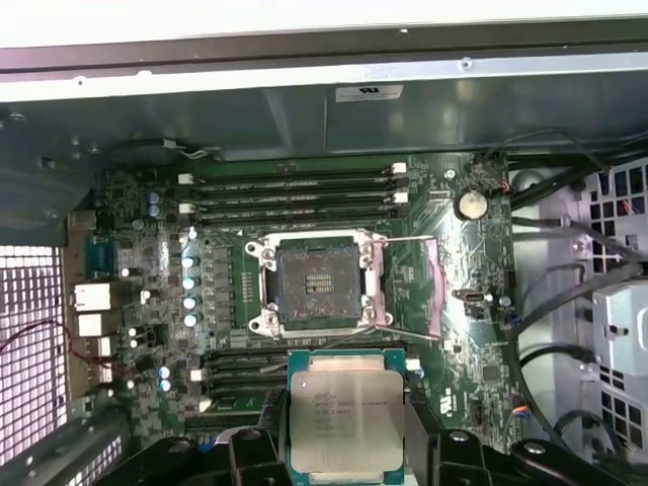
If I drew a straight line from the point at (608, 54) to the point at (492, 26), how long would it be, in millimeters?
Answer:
Roughly 43mm in a straight line.
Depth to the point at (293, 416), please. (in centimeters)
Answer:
Estimated at 15.1cm.
